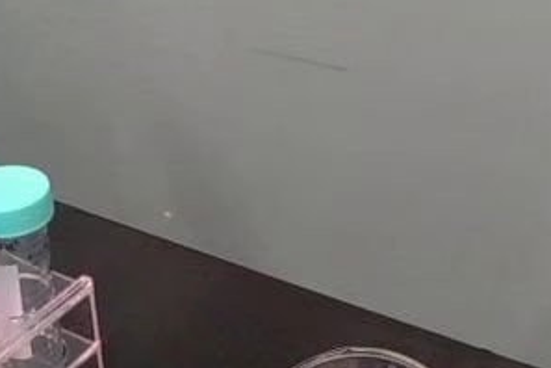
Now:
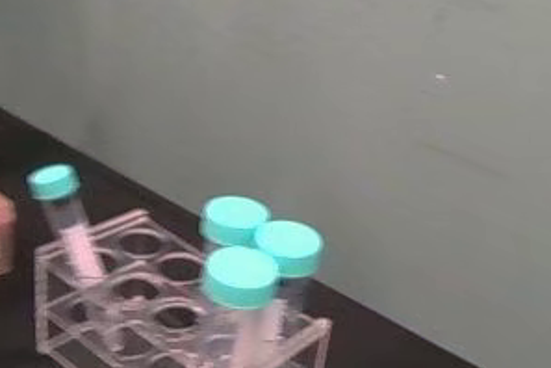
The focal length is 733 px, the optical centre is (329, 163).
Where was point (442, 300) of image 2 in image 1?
[306, 213]
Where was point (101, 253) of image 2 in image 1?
out of view
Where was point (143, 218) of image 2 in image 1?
out of view
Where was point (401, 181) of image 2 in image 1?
[240, 94]
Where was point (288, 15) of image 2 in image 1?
out of view
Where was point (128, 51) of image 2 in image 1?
out of view
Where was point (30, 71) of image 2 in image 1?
out of view
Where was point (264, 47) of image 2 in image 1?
out of view
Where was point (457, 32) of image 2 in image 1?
out of view
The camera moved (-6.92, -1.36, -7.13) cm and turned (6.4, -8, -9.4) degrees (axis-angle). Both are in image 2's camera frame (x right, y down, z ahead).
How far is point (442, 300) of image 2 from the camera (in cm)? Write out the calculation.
Match in image 1: (306, 213)
Lens distortion: small
Corrected for the turn = (306, 213) rotated by (-6.4, 8, 9.4) degrees = (394, 300)
Shift in x = 394 - 442 = -48 px
Pixels from centre = 394 - 329 = 65 px
Depth = (focal length * move right - pixels from centre * move ahead) / shift = (733 * (-6.92) - 65 * (-7.13)) / (-48) = (-5072.36 - (-463.45)) / (-48) = -4608.91 / (-48) = 96.0 cm
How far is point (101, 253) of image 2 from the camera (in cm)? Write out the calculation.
Match in image 1: out of view, so can't triangulate
Estimated depth ~ 43.4 cm
